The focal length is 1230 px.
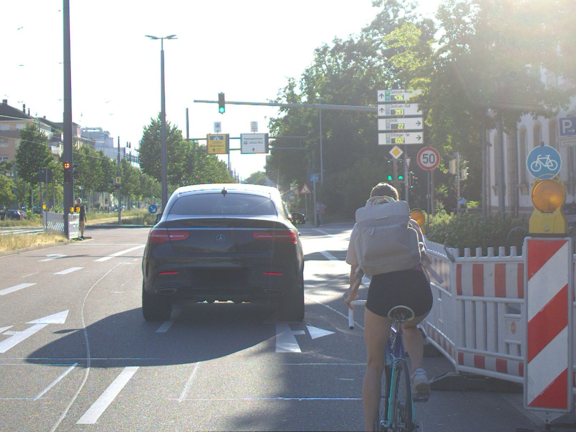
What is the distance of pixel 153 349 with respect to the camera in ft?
42.0

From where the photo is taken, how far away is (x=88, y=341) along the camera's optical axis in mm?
13438

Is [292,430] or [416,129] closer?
[292,430]

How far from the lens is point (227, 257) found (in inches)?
562

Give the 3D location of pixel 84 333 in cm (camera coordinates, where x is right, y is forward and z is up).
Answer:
(-236, 1429, -135)

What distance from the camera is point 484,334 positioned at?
9.60m

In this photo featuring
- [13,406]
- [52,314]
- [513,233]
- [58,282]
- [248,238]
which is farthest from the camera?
[513,233]

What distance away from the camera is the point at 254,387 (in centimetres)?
1000

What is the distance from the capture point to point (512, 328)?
29.9 feet

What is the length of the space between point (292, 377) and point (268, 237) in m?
3.82

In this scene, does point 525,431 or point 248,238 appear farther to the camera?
point 248,238

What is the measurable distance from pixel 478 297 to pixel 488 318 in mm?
192

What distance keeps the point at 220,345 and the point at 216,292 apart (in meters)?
1.21

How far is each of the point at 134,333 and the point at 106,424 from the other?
592cm

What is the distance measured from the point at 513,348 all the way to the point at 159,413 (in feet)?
8.62

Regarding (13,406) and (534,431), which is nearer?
(534,431)

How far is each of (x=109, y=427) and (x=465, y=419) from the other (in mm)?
2482

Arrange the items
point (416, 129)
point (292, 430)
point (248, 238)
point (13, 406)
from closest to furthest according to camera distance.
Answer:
point (292, 430), point (13, 406), point (248, 238), point (416, 129)

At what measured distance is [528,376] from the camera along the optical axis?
879cm

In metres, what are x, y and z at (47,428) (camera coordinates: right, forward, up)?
(-1.60, 8.21, -1.40)

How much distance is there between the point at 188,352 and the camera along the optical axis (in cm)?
1243

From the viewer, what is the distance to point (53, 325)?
15131mm

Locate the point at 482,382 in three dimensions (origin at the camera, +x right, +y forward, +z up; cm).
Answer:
(155, 981, -131)
